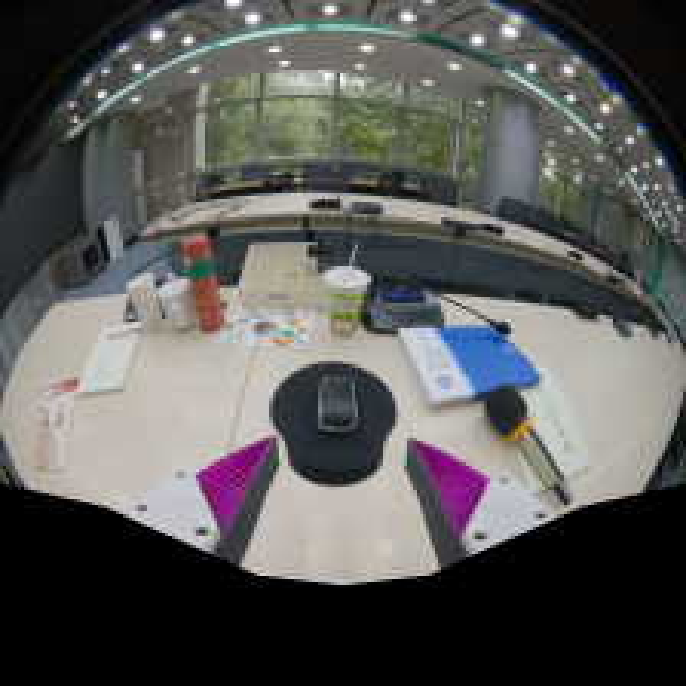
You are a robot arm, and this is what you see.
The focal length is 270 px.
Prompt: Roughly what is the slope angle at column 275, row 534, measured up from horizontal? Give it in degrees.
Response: 0

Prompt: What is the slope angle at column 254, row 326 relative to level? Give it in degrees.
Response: 2

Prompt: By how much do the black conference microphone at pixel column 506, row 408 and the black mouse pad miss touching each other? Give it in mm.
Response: 147

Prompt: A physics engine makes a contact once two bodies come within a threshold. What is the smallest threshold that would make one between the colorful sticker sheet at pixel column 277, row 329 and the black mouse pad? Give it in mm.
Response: 72

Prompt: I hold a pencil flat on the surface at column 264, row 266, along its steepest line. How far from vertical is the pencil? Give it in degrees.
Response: 61

